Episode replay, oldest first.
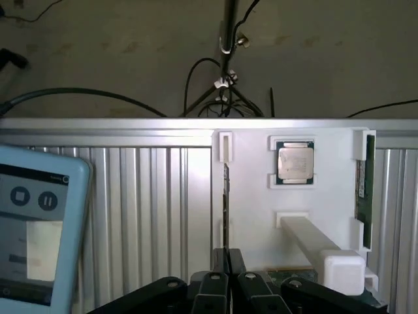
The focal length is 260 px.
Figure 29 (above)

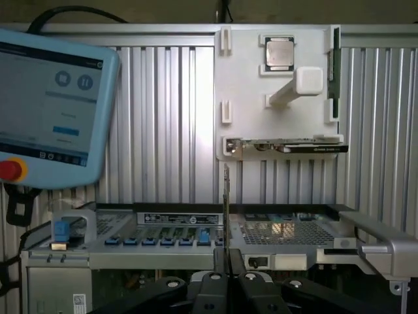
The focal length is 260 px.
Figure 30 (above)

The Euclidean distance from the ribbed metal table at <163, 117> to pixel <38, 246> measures 0.248 meters.
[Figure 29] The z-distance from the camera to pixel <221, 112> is 1.094 meters.
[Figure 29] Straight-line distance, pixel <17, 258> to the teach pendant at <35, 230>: 0.043 meters.
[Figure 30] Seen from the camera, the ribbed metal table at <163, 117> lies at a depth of 0.423 meters.
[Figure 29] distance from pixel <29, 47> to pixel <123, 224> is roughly 1.254 meters
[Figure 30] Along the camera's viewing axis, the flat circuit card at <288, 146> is 0.346 meters out.
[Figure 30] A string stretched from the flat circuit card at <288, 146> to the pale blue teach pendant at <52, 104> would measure 0.357 meters.
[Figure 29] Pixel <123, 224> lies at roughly 0.344 meters from the camera.
